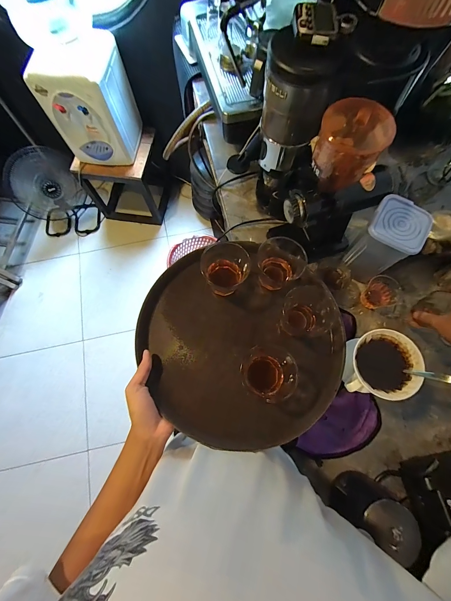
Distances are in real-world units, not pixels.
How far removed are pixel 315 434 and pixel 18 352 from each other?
172.0 centimetres

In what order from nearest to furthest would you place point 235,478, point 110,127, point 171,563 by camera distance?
point 171,563 < point 235,478 < point 110,127

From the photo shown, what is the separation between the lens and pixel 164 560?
193 mm

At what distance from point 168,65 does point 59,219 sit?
1152 millimetres

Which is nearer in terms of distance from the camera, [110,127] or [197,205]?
[110,127]

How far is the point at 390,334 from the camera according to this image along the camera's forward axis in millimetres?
445

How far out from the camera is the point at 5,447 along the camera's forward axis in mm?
1418

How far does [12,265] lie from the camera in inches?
66.72

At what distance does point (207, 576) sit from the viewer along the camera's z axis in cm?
18.2

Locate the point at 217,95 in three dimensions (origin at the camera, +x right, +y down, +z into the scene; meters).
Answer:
(-0.019, -0.499, 0.623)

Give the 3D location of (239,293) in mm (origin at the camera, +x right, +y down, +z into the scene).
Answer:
(26, -13, 465)

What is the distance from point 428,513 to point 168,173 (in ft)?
6.675

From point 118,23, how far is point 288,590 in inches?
64.89

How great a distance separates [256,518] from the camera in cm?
24.2

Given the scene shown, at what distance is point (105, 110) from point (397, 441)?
1542mm

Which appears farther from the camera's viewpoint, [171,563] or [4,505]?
[4,505]

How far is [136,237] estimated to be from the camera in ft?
5.998

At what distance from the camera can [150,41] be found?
44.37 inches

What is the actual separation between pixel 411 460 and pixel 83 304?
1.683 meters

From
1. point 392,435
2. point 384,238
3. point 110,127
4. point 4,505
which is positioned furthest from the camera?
point 4,505

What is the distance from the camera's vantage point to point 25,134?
1600mm

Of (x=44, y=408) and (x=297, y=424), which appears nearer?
(x=297, y=424)

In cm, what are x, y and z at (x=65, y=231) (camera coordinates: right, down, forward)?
(-109.9, -47.7, 176.0)
